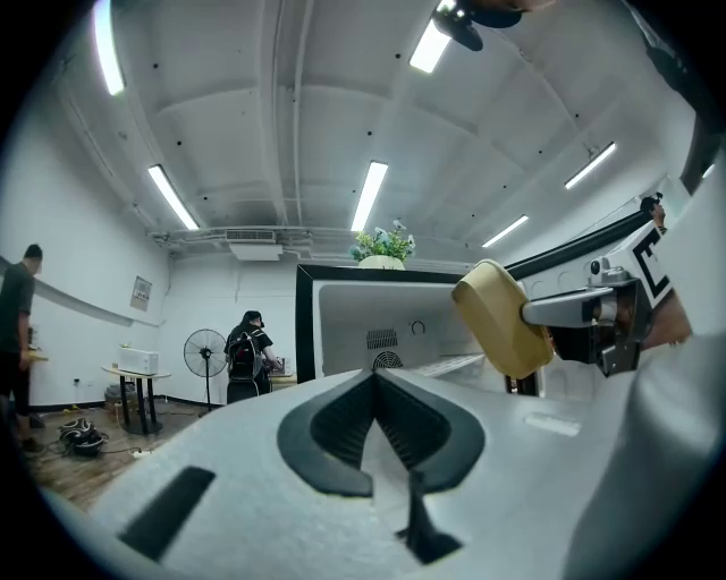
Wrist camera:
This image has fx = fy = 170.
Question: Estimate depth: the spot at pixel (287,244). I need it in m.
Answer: About 2.952 meters.

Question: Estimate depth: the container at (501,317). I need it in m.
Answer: About 0.161 meters.

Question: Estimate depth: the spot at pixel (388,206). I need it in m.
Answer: About 3.269 meters.

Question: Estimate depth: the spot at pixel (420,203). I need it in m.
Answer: About 3.247 meters.

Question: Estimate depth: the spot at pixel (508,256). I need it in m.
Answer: About 4.258 meters.

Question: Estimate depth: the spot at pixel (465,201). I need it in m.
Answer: About 3.189 meters.

